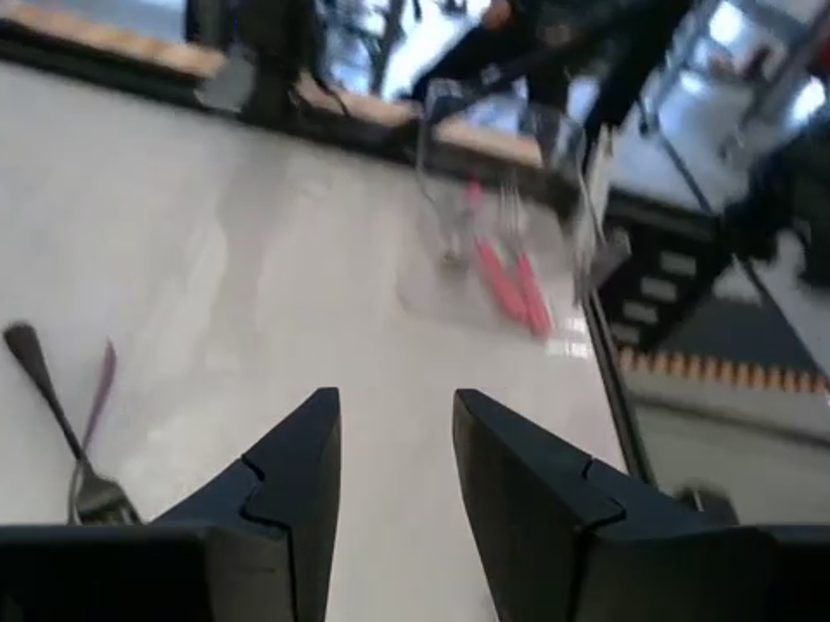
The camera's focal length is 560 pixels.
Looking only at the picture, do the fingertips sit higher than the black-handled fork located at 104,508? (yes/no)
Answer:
yes
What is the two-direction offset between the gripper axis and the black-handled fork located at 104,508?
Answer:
left 14.5 centimeters / down 15.1 centimeters
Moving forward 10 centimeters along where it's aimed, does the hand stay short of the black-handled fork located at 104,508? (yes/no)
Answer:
yes
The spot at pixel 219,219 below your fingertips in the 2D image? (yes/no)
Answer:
no
